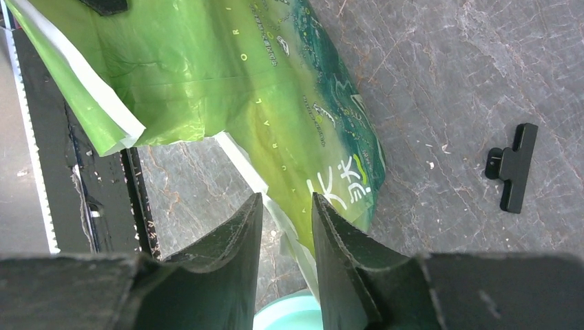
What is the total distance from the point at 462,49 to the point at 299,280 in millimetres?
335

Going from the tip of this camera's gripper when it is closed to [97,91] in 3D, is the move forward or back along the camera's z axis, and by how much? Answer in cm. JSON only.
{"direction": "back", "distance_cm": 2.4}

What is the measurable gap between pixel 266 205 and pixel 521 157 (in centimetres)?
31.2

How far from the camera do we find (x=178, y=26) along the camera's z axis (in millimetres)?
143

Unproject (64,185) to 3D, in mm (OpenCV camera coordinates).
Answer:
(-301, 26, 391)

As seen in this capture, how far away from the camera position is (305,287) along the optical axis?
0.357 meters

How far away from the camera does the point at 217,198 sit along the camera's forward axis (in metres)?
0.372

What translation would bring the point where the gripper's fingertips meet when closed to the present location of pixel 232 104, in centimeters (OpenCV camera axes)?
(-2.9, -5.1, 1.0)

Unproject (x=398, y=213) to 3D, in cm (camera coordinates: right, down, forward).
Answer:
(12.6, 5.6, 34.7)

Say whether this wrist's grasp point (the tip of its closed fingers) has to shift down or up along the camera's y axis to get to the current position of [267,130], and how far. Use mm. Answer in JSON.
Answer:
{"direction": "up", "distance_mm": 38}

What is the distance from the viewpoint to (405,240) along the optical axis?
34.6cm

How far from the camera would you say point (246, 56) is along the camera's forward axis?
0.170 m

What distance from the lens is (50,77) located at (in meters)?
0.396

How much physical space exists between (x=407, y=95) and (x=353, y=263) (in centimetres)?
32.5

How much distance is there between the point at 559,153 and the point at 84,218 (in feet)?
1.900

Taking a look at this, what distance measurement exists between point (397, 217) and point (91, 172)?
0.394 meters

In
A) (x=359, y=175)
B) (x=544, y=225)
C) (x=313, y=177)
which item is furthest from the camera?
(x=544, y=225)

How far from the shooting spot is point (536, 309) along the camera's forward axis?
3.1cm

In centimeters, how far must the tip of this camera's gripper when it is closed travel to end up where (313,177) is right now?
3.9

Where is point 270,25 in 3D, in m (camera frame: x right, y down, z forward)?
(-0.013, -0.091, 0.191)

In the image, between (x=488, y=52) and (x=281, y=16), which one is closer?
(x=281, y=16)

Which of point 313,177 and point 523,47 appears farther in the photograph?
point 523,47

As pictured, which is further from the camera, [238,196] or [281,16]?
[238,196]

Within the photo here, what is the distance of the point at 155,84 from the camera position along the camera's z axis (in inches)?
5.65

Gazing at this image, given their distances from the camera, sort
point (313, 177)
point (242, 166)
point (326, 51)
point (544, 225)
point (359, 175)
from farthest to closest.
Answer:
point (544, 225), point (326, 51), point (359, 175), point (313, 177), point (242, 166)

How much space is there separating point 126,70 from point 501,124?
37.5 centimetres

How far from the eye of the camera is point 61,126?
0.393 meters
